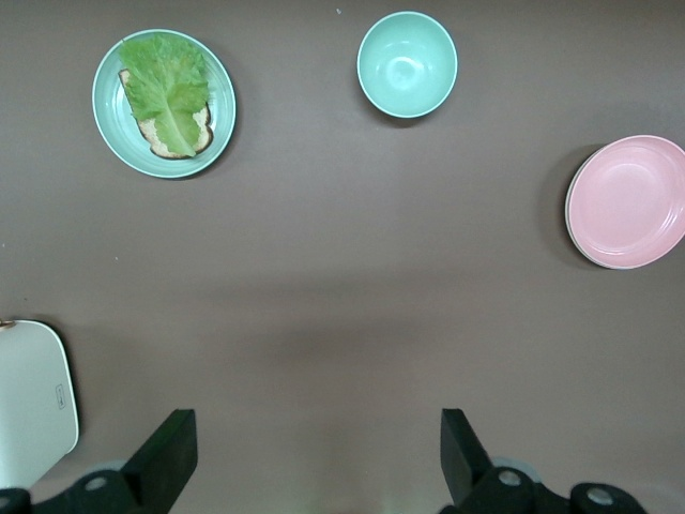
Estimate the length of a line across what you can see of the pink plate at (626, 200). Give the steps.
Actual span ≈ 19.7 cm
Edge pixels: (624, 138), (624, 269)
Span in pixels = 269 − 138 = 131 px
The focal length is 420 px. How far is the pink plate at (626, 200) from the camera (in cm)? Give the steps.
Depth = focal length × actual span / span in pixels = 420 × 19.7 / 131 = 63.2 cm
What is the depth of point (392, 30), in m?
0.56
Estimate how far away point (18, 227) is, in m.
0.63
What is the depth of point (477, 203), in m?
0.64
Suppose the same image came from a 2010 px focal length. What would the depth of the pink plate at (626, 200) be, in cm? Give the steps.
Depth = focal length × actual span / span in pixels = 2010 × 19.7 / 131 = 302.3 cm
